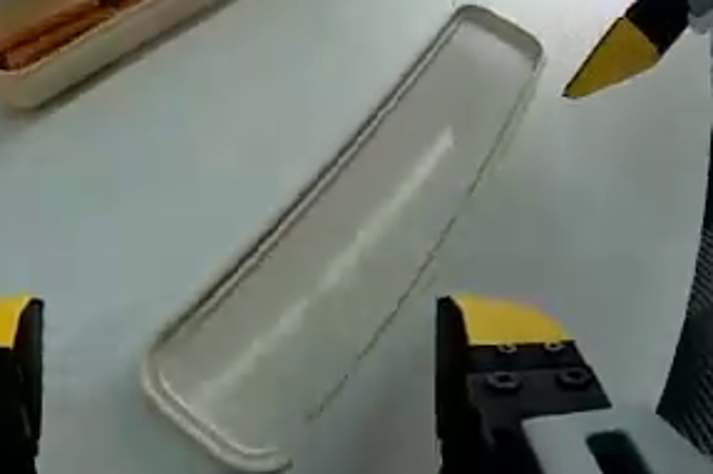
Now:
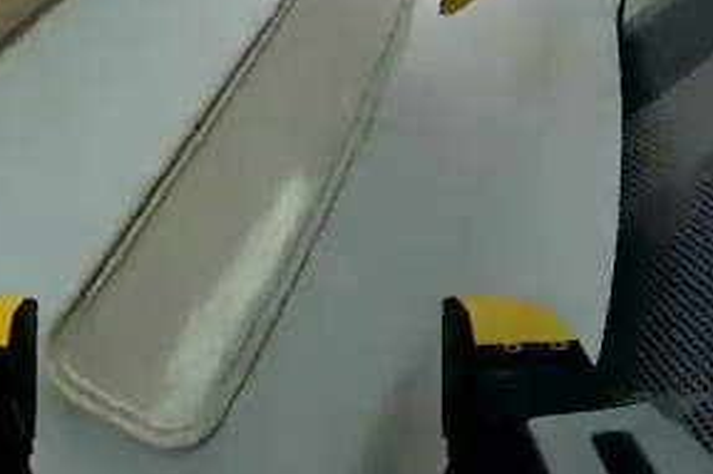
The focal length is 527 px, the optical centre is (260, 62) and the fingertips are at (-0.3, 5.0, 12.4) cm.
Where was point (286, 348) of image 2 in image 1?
[374, 391]
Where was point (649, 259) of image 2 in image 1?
[704, 363]
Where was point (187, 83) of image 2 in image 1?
[318, 127]
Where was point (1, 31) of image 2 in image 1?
[140, 37]
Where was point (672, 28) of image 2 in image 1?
out of view
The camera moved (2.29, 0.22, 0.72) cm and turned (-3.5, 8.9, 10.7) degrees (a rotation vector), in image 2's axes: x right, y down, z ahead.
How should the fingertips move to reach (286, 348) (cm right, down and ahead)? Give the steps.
Match in image 1: (374, 391)
Lens distortion: too large to triangulate
Estimated depth ≈ 14.0 cm
Right of the camera ≈ 0.8 cm
Down from the camera ≈ 8.5 cm
Offset = (right, down, depth) − fingertips = (0.8, 8.5, 14.0) − (-0.3, 5.0, 12.4) = (1.1, 3.5, 1.6) cm
Is that point where the fingertips would close? no
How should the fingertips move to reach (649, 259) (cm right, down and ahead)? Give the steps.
Match in image 1: (704, 363)
Lens distortion: too large to triangulate
Estimated depth ≈ 16.9 cm
Right of the camera ≈ 16.8 cm
Down from the camera ≈ 8.5 cm
Offset = (right, down, depth) − fingertips = (16.8, 8.5, 16.9) − (-0.3, 5.0, 12.4) = (17.1, 3.5, 4.5) cm
Is that point where the fingertips would close? no
